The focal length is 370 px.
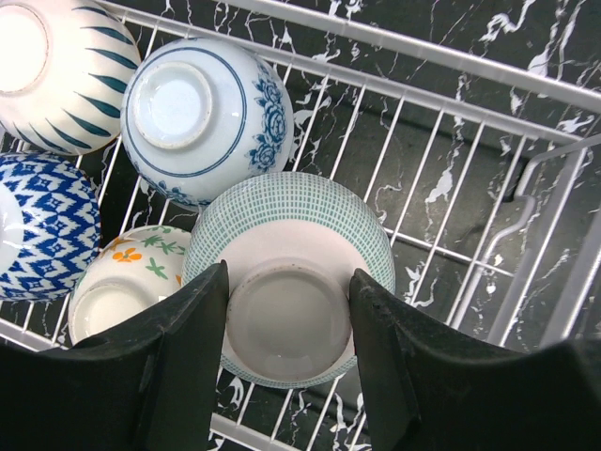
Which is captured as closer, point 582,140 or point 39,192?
point 582,140

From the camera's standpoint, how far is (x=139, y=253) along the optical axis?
22.5 centimetres

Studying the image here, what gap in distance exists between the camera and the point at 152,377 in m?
0.071

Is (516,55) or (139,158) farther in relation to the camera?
(516,55)

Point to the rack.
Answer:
(449, 120)

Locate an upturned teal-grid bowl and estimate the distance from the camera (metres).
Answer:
(300, 212), 0.152 metres

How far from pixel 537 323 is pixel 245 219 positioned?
0.242m

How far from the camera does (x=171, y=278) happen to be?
21.8 cm

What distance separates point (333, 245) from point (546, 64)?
240 millimetres

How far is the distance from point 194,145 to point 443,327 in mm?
164

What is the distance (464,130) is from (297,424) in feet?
0.872

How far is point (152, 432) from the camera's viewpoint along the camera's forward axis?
0.238ft

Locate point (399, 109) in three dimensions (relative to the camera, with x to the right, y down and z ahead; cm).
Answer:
(7.0, -7.8, 24.2)

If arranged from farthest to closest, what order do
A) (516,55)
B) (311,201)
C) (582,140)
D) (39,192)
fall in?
(516,55) → (39,192) → (582,140) → (311,201)

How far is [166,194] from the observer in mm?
233

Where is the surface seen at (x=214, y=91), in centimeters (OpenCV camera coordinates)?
(-4.3, -7.5, 20.1)

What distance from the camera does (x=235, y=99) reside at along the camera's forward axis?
8.10 inches

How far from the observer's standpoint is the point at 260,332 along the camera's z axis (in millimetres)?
143

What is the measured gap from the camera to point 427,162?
0.279m
